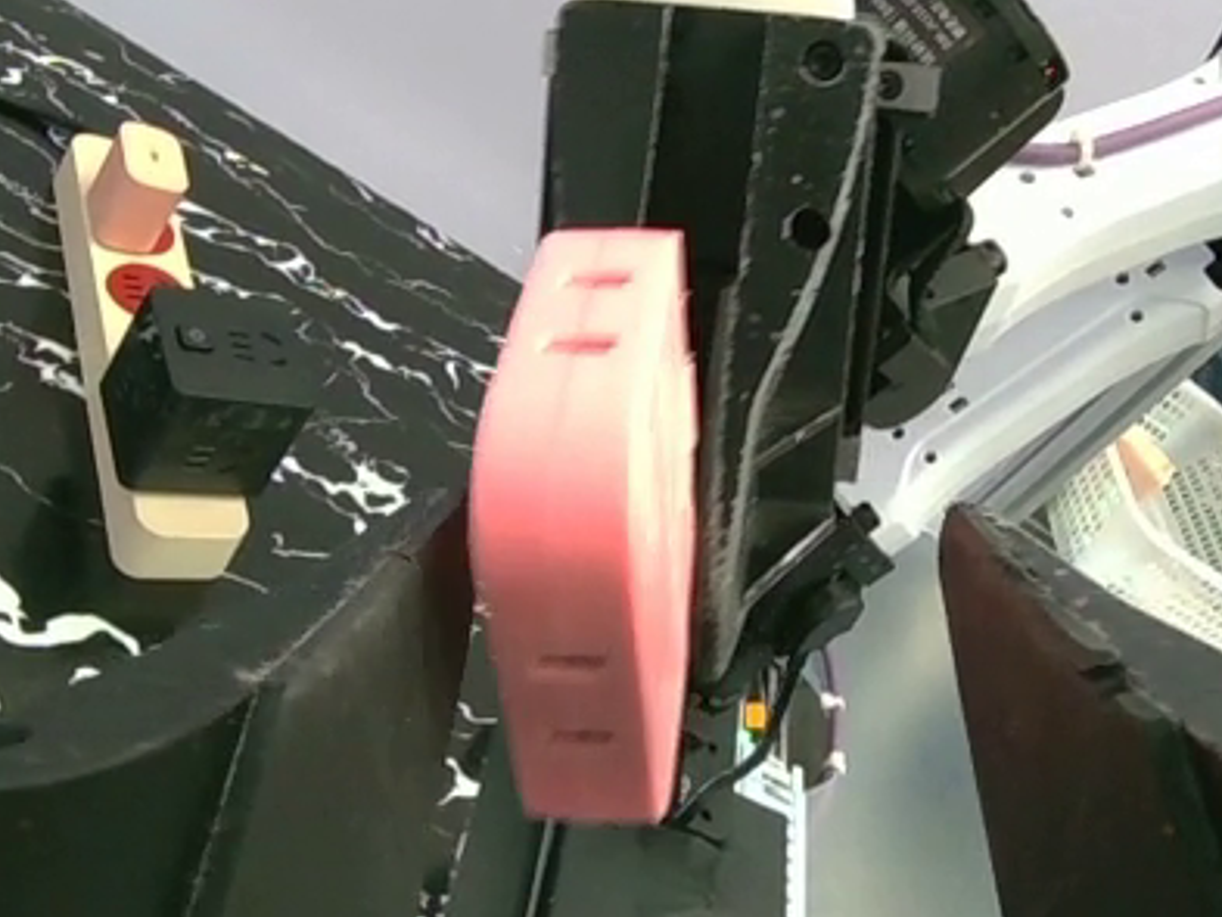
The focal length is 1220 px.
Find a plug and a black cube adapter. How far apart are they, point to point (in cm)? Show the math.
Plug: at (589, 526), depth ≈ 11.9 cm
Black cube adapter: at (203, 405), depth ≈ 44.9 cm
Offset in the image plane ≈ 18.1 cm
Depth offset = 44.9 - 11.9 = 33.0 cm
Straight-line distance = sqrt(offset in the image plane^2 + depth offset^2) = sqrt(18.1^2 + 33.0^2) = 37.6 cm
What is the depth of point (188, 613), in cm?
48.6
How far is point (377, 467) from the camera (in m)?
0.607
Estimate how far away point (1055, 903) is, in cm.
10.5
